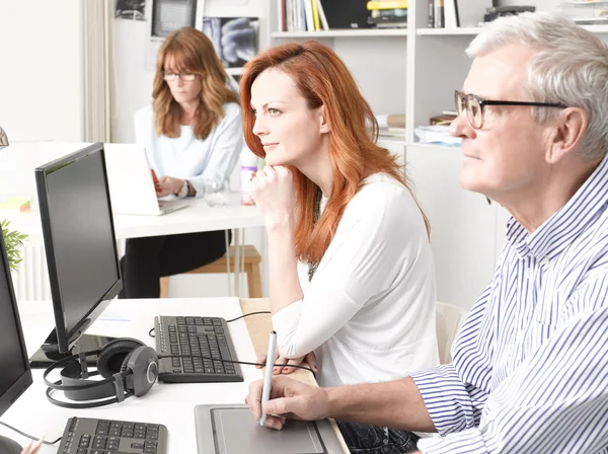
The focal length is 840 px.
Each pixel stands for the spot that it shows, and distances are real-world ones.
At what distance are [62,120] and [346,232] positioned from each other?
280 cm

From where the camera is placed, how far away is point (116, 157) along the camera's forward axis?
3031 millimetres

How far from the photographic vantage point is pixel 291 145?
198cm

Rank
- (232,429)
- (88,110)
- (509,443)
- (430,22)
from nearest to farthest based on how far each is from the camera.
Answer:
(509,443) < (232,429) < (430,22) < (88,110)

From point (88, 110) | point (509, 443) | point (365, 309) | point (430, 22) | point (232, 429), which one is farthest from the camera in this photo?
point (88, 110)

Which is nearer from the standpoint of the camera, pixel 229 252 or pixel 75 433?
pixel 75 433

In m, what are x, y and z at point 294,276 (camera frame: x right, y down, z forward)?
(-0.02, 0.11, 1.84)

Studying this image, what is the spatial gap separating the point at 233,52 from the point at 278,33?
40 centimetres

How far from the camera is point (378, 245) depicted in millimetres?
1750

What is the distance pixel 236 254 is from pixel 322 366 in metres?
1.99

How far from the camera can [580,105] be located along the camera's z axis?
1138 millimetres

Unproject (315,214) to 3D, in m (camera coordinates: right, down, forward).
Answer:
(0.03, -0.03, 2.08)

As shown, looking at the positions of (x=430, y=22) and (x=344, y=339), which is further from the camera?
(x=430, y=22)

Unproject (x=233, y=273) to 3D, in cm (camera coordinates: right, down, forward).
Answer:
(-36, 24, 435)

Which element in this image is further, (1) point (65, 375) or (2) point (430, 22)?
(2) point (430, 22)

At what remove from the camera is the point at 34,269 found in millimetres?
4055

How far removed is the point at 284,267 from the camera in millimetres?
1841

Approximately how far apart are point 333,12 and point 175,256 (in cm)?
143

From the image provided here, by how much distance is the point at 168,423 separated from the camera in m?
1.39

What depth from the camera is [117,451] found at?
1.25 m

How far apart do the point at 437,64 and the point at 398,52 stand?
2.06 feet

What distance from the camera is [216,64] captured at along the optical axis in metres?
3.77

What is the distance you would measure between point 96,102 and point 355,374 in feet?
9.62
